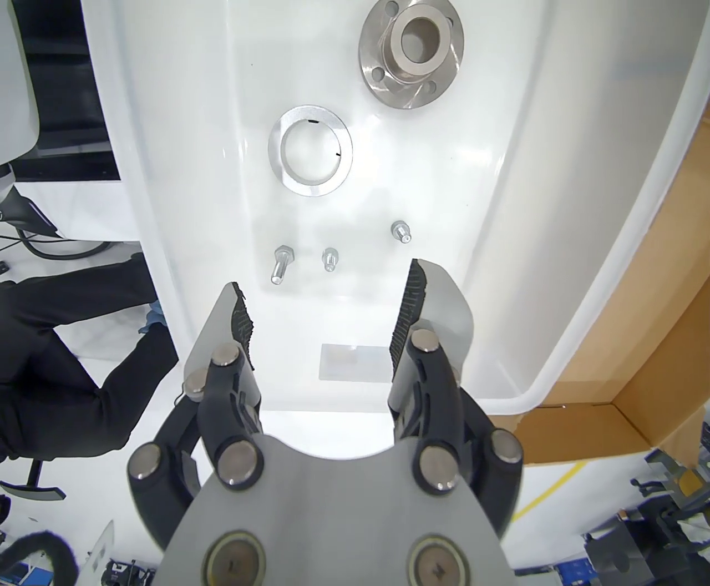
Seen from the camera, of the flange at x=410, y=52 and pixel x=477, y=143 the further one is pixel x=477, y=143.
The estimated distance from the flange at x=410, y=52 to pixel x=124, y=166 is 138 millimeters.
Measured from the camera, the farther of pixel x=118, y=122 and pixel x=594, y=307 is pixel x=594, y=307.
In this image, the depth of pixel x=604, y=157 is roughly 148 millimeters.
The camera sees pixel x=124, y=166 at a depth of 87 millimeters.
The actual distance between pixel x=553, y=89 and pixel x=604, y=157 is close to 52 millimeters.
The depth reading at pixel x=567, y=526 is 2686 millimeters.
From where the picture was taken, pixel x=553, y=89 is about 145 millimeters away.
